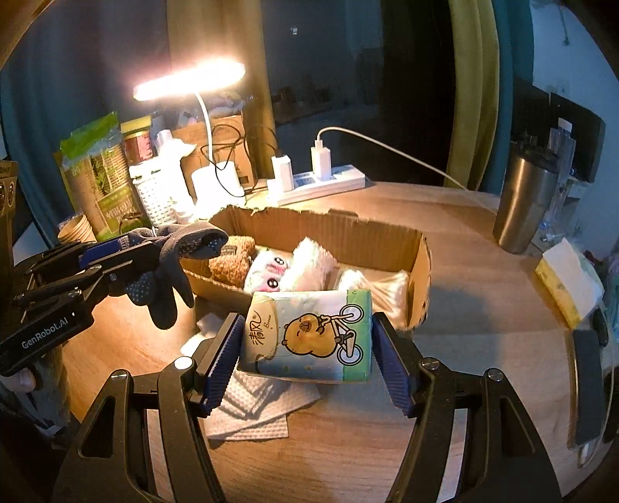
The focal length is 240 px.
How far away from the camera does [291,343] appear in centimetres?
10.4

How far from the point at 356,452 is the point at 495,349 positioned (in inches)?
7.10

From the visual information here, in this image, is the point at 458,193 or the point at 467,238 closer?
the point at 467,238

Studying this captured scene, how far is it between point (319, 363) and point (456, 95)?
0.931 m

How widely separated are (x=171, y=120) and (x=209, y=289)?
0.452 m

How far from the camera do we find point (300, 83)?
0.656 metres

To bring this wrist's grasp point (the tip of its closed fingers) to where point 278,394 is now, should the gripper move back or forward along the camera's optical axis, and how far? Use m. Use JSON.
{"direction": "forward", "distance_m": 0.062}

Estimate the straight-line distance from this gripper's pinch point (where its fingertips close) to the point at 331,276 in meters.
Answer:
0.139

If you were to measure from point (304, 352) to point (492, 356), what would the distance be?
0.224 m

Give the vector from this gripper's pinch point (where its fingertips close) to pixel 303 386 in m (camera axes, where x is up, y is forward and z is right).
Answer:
(-0.087, 0.067, -0.003)

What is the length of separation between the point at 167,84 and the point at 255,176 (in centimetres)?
32.6

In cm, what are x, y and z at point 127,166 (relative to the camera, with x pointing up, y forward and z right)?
(16.9, 34.8, -35.0)

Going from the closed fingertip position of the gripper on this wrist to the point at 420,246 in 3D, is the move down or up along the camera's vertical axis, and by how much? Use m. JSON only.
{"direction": "up", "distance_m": 0.044}

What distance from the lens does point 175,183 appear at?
38.6cm

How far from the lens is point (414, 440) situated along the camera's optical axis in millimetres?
44

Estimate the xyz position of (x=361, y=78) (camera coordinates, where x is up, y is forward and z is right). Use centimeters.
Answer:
(64.0, 68.6, 20.2)

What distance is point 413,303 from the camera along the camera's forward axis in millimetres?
214

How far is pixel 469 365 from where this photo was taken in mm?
180

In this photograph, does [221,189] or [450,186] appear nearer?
[221,189]

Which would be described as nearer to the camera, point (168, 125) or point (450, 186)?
point (168, 125)

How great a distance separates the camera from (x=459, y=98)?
56.7 cm

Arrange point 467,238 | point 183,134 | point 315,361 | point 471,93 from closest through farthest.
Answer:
point 315,361, point 467,238, point 183,134, point 471,93

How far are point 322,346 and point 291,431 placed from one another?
132mm

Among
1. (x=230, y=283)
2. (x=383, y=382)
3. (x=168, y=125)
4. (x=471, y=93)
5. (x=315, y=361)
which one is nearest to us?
(x=315, y=361)

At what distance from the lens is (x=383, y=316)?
0.108 metres

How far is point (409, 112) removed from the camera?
74.6 centimetres

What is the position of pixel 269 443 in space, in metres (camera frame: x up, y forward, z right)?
(-0.165, 0.156, -0.032)
